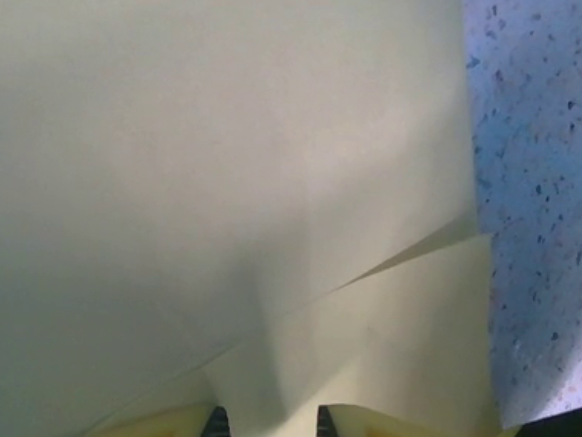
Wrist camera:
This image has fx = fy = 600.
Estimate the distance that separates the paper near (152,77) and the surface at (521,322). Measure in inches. The distance is about 4.1 in.
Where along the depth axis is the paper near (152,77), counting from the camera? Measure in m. It's about 0.077 m away.
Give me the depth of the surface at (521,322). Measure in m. It's about 0.141 m away.
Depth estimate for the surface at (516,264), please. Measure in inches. The depth is 5.4 in.
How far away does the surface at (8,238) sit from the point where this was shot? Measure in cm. 6.9 cm or so.
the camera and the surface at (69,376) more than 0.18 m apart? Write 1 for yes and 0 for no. 0
